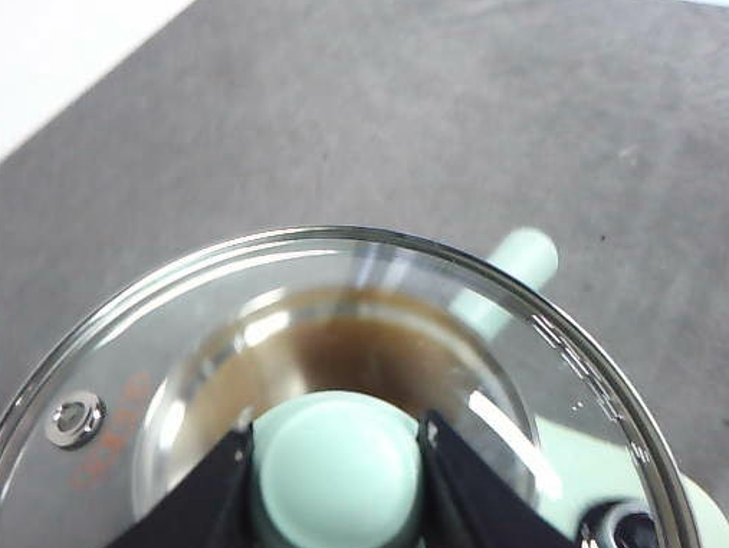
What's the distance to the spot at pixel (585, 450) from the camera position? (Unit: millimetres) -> 333 millimetres
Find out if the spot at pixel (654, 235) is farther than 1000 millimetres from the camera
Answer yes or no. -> no
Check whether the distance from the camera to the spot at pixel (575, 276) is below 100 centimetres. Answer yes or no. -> yes
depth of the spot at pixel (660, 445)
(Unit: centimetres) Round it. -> 15 centimetres
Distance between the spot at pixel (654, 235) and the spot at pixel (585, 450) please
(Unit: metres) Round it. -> 0.23 metres
